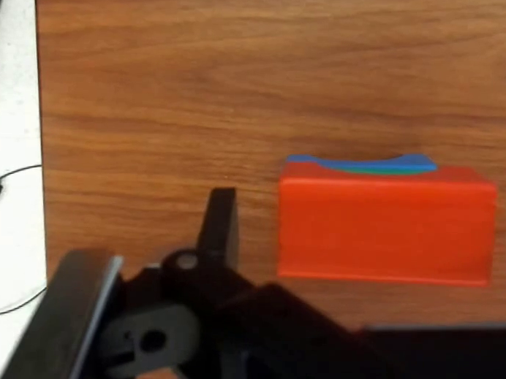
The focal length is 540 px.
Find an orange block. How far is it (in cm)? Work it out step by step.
Pixel: (370, 226)
Edge pixels: (279, 218), (493, 227)
Span in pixels = √((493 - 279)² + (227 - 218)²) = 214 px
True span ≈ 6.7 cm
Distance = focal length × true span / span in pixels = 540 × 6.7 / 214 = 16.9 cm
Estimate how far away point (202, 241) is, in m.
0.124
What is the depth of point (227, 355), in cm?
9.5
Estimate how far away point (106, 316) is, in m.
0.097
